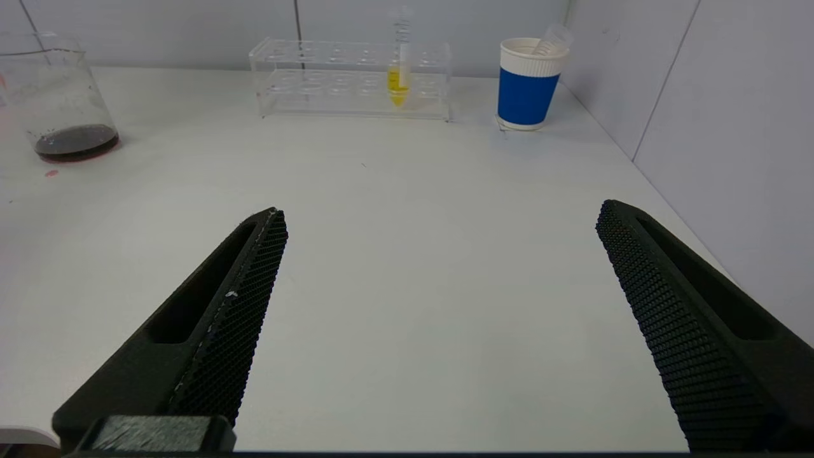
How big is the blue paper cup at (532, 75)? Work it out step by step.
Physical size ~ 11.1 cm
Edge pixels: (530, 129), (535, 38)
Size in pixels = sqrt((535 - 530)**2 + (129 - 38)**2) = 91 px
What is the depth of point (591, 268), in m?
0.32
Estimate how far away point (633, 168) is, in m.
0.45
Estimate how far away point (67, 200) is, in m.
0.36
